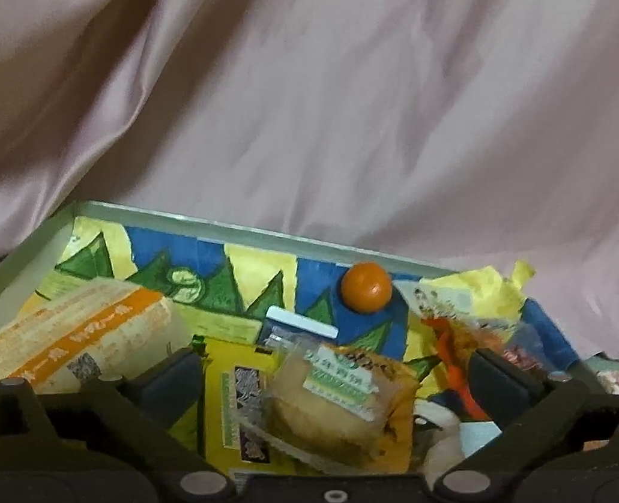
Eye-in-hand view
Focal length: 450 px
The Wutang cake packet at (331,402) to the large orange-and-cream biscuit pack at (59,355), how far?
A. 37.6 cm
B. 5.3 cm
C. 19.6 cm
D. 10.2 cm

D

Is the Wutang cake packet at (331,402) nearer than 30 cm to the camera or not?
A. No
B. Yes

B

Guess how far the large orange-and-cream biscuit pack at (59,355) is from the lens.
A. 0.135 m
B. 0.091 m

A

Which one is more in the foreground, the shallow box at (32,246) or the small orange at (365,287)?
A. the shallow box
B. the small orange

A

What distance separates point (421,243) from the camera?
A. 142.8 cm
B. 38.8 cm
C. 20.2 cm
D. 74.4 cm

B

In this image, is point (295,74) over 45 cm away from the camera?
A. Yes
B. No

B

